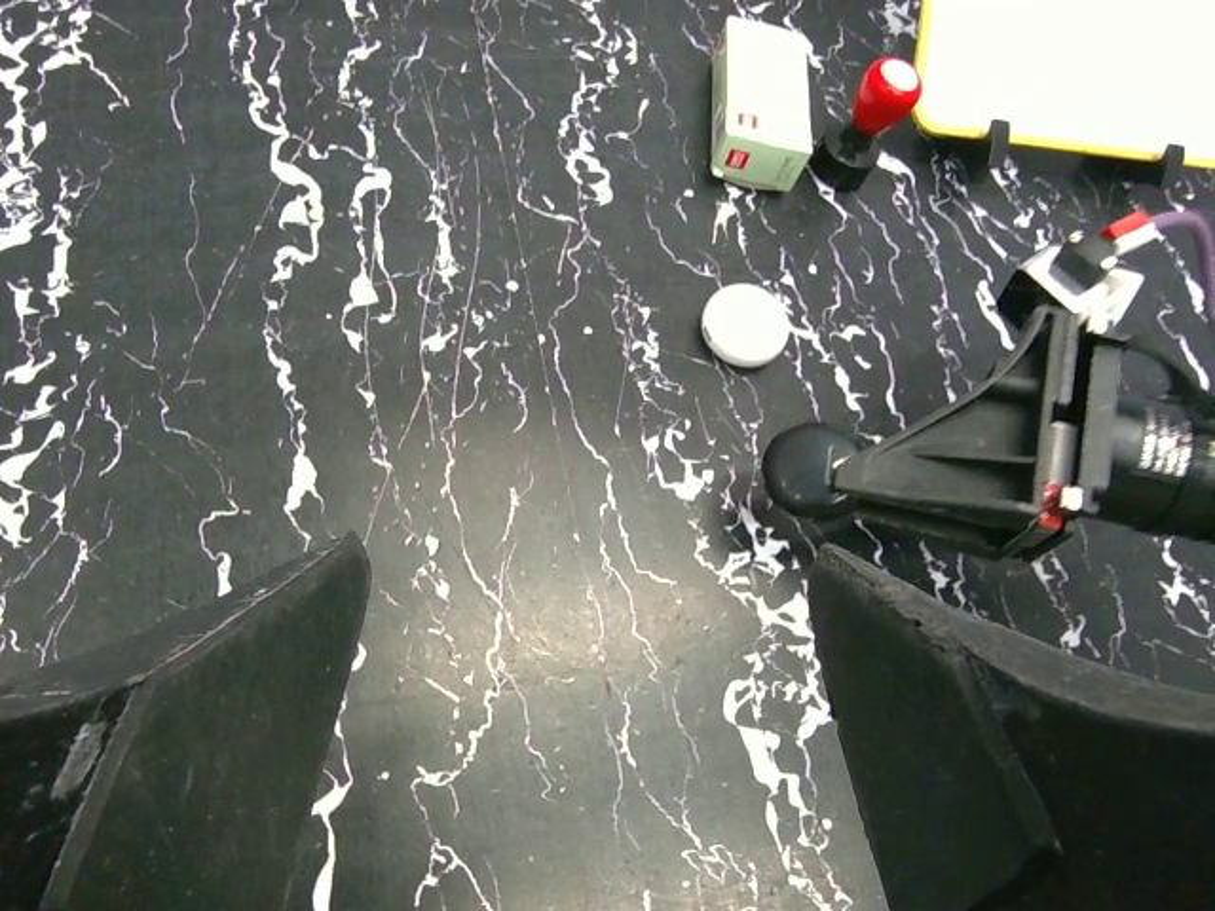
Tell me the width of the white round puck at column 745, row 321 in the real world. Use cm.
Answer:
Approx. 4.9 centimetres.
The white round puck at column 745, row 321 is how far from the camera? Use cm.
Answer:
Approx. 41.6 centimetres.
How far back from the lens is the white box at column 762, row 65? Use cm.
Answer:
Approx. 46.8 centimetres.
